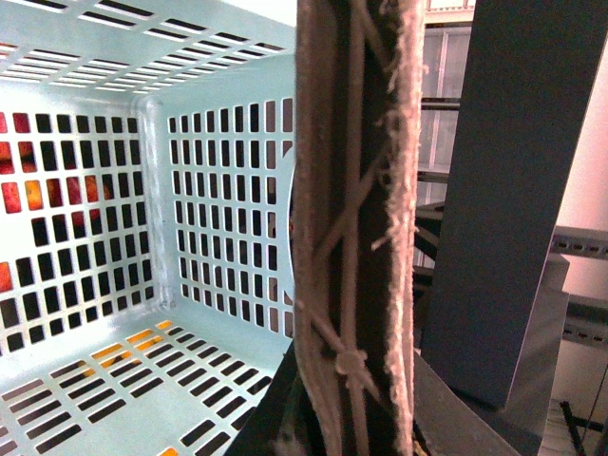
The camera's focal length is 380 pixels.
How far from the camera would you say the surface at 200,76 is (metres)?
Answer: Depth: 0.277 m.
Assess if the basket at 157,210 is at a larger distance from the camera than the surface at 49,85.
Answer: yes
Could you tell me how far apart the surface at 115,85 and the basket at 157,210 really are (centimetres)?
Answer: About 12.1 cm apart.
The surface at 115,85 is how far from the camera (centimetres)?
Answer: Maybe 28.9 cm.
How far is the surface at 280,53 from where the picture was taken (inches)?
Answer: It's 9.3 in away.
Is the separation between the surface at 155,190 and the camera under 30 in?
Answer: yes
